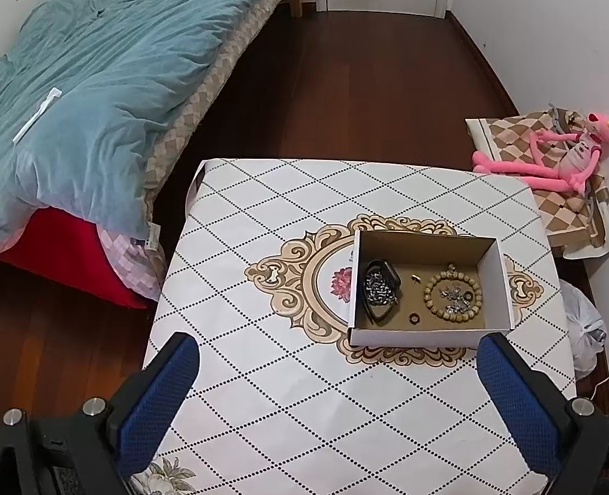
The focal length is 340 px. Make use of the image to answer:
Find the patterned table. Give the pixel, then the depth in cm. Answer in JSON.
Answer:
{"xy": [278, 413], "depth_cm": 35.4}

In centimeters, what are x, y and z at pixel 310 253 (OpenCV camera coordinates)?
(0.8, 0.9, 46.2)

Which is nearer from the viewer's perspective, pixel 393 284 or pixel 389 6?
pixel 393 284

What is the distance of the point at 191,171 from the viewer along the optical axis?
1198 mm

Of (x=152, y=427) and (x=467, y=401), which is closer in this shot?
(x=152, y=427)

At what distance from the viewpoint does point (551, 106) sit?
32.34 inches

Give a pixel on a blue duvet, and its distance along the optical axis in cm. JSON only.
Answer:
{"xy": [85, 82], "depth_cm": 48.5}

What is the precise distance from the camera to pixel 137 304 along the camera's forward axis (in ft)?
2.296

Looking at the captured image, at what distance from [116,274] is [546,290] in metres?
0.749

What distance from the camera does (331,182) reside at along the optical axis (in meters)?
0.526

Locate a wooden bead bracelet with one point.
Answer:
(429,297)

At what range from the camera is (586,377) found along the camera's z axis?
0.648m

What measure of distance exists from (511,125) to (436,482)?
0.992m

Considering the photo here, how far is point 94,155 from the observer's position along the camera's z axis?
445 mm

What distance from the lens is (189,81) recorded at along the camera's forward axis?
2.154ft

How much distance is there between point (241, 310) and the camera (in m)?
0.425

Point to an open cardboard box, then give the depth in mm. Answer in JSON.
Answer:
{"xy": [496, 281], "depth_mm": 359}

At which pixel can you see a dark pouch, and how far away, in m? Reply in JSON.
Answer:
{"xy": [380, 289], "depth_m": 0.413}

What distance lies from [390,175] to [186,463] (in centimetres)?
50.8

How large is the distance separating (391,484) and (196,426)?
0.762ft

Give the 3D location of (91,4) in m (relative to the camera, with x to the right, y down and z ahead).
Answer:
(-1.219, -1.301, 1.217)
